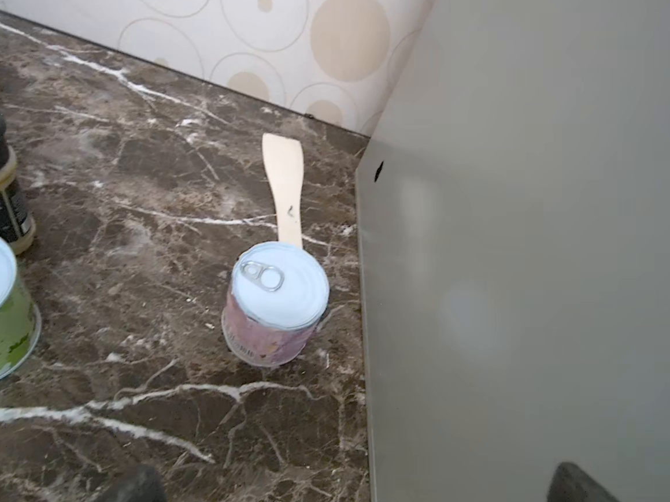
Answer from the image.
- depth of the surface at (662, 496): 11.1 centimetres.
- the wooden spatula distance to camera: 44.9 centimetres.
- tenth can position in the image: Not in the image.
- larger camera distance the purple can or the surface at (225, 170): The surface at (225, 170).
- greater camera distance (the surface at (242, 359), the surface at (189, 118)): The surface at (189, 118).
